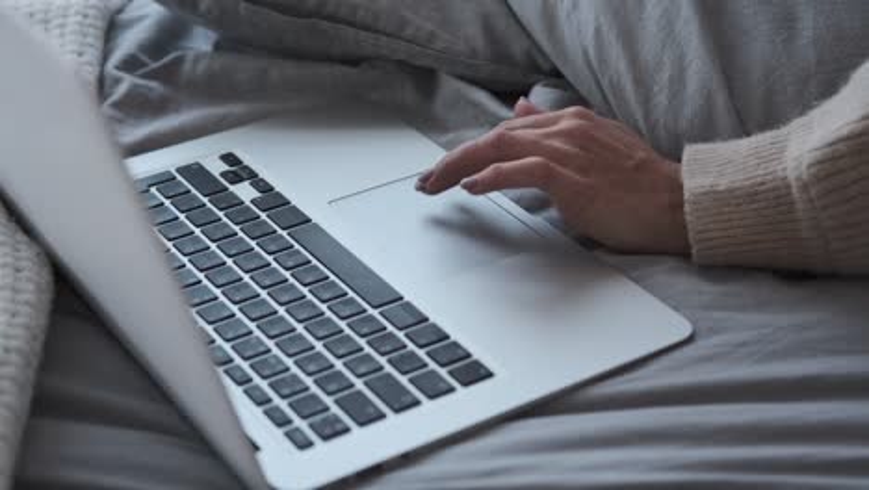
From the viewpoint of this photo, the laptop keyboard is 1.40 metres away.
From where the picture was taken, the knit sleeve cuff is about 1.43 metres away.
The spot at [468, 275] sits 1.43 metres from the camera.
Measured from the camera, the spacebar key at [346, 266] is 1.44 metres away.
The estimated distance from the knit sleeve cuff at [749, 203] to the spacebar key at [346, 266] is 0.26 metres.
